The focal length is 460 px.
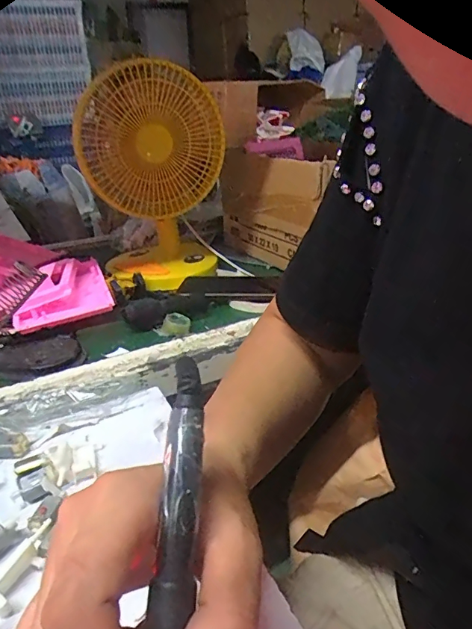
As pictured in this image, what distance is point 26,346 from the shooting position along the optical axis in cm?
55.9

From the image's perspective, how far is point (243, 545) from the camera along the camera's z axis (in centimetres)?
17.4

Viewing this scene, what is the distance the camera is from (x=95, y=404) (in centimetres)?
46.0

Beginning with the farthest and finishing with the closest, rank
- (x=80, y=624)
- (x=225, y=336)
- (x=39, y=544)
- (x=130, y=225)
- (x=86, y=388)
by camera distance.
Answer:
(x=130, y=225) → (x=225, y=336) → (x=86, y=388) → (x=39, y=544) → (x=80, y=624)

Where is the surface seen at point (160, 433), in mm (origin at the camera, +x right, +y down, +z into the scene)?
(-70, 109, 422)

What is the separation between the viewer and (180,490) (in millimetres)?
170

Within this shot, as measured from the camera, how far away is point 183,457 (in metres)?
0.175

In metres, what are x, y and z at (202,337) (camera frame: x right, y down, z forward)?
(-0.041, 0.028, 0.560)

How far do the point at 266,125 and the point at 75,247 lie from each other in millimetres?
1424

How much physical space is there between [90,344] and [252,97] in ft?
5.806

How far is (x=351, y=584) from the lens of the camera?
34.2 cm

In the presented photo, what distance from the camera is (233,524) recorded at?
7.10 inches

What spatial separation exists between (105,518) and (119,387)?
1.076ft

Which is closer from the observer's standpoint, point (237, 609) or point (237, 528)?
point (237, 609)

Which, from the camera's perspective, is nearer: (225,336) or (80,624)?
(80,624)

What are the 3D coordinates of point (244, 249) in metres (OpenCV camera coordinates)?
(0.016, -0.120, 0.841)

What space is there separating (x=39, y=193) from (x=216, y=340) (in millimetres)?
1489

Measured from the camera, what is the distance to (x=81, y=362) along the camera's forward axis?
535 millimetres

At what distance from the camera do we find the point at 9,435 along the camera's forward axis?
1.357 ft

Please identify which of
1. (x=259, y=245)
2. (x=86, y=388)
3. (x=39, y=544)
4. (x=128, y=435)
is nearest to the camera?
(x=39, y=544)

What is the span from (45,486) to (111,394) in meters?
0.132

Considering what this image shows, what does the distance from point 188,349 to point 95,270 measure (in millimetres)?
260
